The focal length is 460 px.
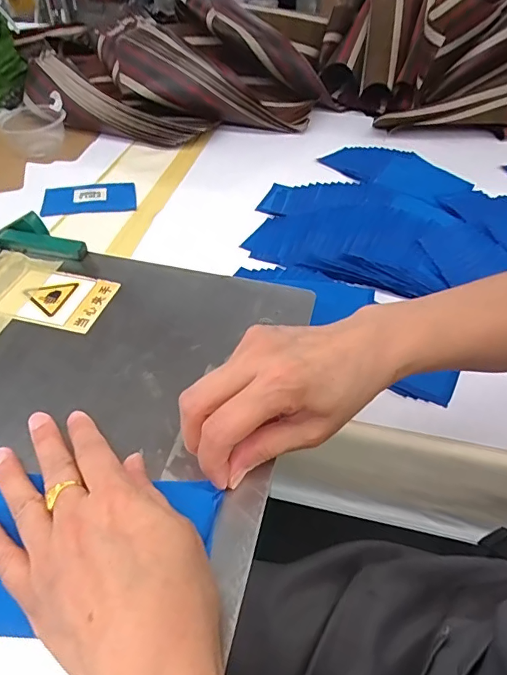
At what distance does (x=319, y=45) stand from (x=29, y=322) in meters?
0.955

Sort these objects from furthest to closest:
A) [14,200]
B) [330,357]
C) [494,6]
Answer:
[494,6] > [14,200] > [330,357]

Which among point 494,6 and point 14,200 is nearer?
point 14,200

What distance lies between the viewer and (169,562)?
0.637 feet

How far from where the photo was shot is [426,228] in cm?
57.4

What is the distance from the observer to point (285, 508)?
0.524m

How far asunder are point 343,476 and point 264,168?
57.1 centimetres

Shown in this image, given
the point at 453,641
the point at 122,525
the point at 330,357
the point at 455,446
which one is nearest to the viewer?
the point at 122,525

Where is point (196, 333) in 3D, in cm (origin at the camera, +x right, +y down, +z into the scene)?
(-4.3, -0.3, 34.6)

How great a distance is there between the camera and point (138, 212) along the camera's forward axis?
0.710 m

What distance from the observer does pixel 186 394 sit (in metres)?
0.246

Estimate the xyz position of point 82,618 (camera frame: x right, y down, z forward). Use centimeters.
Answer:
(-6.8, 11.3, 18.4)

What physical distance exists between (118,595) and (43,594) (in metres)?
0.041

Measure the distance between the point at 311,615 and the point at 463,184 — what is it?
0.651m

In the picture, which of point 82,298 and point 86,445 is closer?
point 86,445

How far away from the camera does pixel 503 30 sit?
845 mm

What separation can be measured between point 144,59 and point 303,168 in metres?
0.356

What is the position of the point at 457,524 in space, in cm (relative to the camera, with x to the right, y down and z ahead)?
(22.1, 20.3, 49.7)

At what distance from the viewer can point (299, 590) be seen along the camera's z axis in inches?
17.44

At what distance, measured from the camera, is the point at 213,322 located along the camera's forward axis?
354 mm

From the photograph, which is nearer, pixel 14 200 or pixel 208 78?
pixel 14 200

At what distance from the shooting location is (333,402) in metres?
0.246

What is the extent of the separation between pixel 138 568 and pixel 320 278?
0.416m
